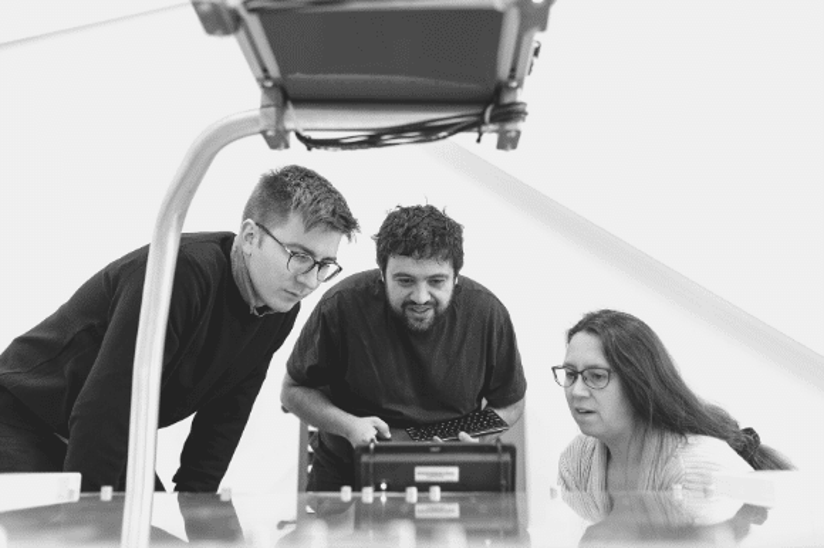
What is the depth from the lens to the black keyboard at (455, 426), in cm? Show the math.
Edges: (411, 440), (503, 419)
Actual span across the view ≈ 22.4 cm
Span in the image = √((503 - 411)² + (440 - 419)²) = 94 px
Focal length ≈ 820 px
Depth = focal length · actual span / span in the image = 820 · 22.4 / 94 = 195.4 cm
